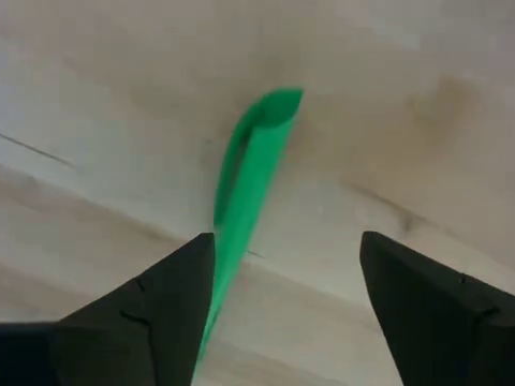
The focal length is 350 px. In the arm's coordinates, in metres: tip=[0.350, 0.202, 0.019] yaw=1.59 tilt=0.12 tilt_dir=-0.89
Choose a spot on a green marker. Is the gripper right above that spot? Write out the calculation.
Green marker: pixel (245, 182)
Spot straight below the gripper: (299, 200)
Gap right in the image: about -0.021 m
Gap up in the image: about 0.012 m
Image right, in the arm's axes = (cos(yaw), sin(yaw)) = (cos(1.59), sin(1.59)) = (-0.019, 1.000)
Image up, in the arm's axes = (-sin(yaw), cos(yaw)) = (-1.000, -0.019)
Move = gap right * image right + gap up * image up = -0.021 * (-0.019, 1.000) + 0.012 * (-1.000, -0.019) = (-0.012, -0.021) m
New position = tip + move = (0.350, 0.202) + (-0.012, -0.021) = (0.338, 0.181) m
Distance to move = sqrt((-0.012)^2 + (-0.021)^2) = 0.024 m
Lined up (within 0.02 m)? 0.024 >= 0.02, so no
